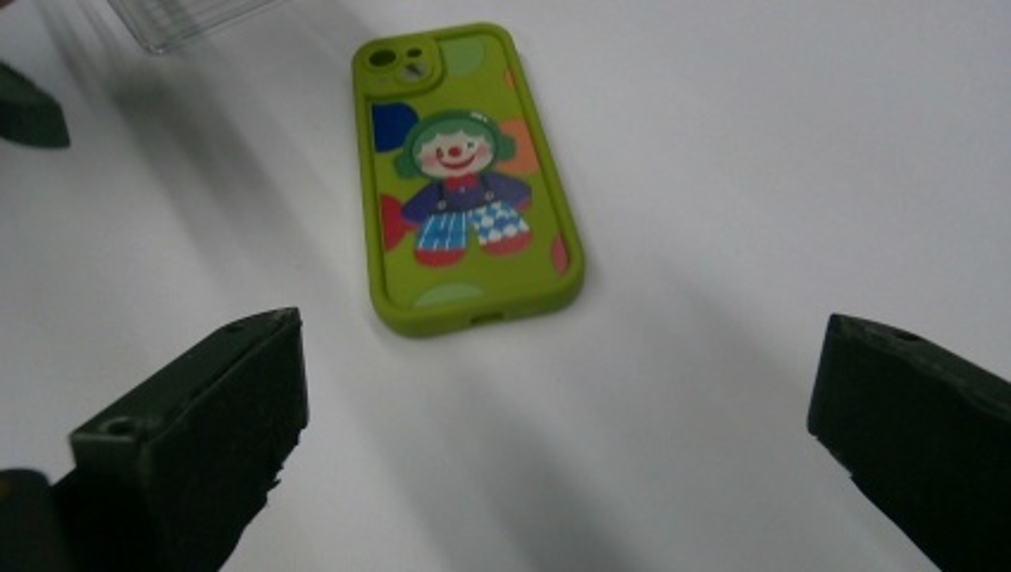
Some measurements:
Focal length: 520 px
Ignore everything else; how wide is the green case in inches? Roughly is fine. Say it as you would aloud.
Three inches
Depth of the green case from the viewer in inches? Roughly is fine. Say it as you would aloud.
Seven inches
